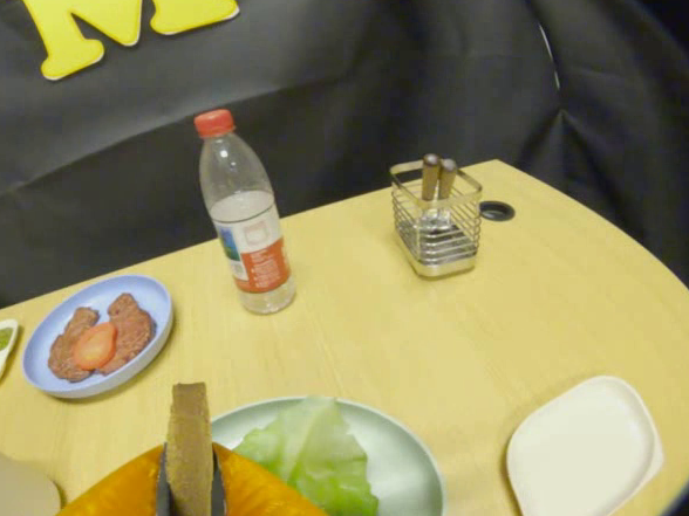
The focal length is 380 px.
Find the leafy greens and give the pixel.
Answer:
(316, 456)

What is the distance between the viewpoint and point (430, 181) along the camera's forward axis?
338 millimetres

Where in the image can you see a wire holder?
(437, 219)

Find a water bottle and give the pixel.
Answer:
[246, 217]

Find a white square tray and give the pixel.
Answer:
[582,456]

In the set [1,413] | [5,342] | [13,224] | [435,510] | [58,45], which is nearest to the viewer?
[435,510]

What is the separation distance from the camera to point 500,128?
0.799 meters

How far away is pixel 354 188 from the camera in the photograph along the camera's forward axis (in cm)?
75.8

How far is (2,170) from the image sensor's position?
43.5 centimetres

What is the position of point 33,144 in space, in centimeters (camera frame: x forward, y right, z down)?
(45.0, -49.7, -24.3)

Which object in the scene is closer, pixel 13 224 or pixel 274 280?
pixel 274 280

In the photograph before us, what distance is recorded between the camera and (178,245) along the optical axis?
663 millimetres

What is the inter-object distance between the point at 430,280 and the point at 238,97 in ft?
1.499

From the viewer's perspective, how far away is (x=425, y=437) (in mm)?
256

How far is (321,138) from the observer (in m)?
0.678

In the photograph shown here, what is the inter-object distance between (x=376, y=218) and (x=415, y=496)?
1.541ft

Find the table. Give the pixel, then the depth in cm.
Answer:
(451, 345), 34.1 cm

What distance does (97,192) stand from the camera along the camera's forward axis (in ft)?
1.787

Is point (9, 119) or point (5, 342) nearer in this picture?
point (5, 342)

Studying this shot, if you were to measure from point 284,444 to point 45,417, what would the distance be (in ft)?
0.882

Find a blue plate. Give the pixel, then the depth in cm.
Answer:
(147,304), 41.0 cm

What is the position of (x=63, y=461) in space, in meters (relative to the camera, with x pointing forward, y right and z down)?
(0.220, -0.233, 0.216)

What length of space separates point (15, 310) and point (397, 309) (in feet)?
1.937
